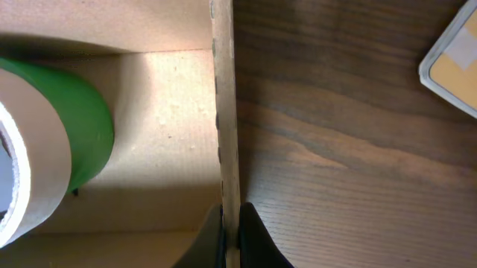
Query: What lateral offset separates the green roll at (73,97) from the gripper's fingertips, in mm?
Result: Left 91 mm
Query: I need the approach-axis distance from the fingertips to the green roll at (73,97). (in mm)
Result: Around 58 mm
Query: how much up/down does the arm need to go, in the gripper's frame, to face the green roll at (73,97) straight on
(in mm)
Result: Up 34 mm
